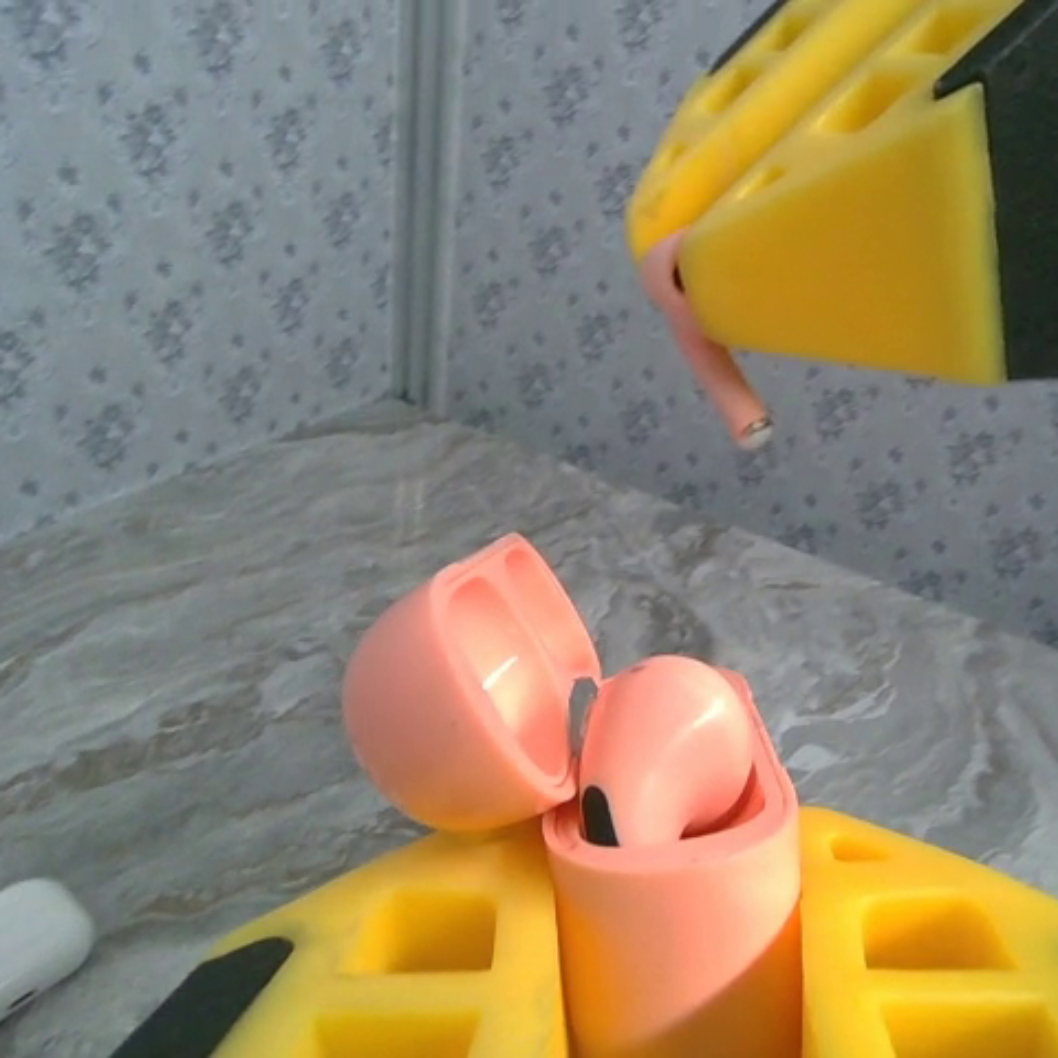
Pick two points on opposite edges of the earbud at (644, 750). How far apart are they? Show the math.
True size ≈ 1.5 cm
Endpoints: (580, 750), (752, 750)
Size in pixels = 752 - 580 = 172 px
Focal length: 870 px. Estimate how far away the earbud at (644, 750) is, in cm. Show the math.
Distance from the camera = focal length · true size / size in pixels = 870 · 1.5 / 172 = 7.6 cm
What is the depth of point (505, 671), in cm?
7.7
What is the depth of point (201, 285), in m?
0.644
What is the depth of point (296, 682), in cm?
48.0
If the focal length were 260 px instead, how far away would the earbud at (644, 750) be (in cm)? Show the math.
Distance from the camera = focal length · true size / size in pixels = 260 · 1.5 / 172 = 2.3 cm
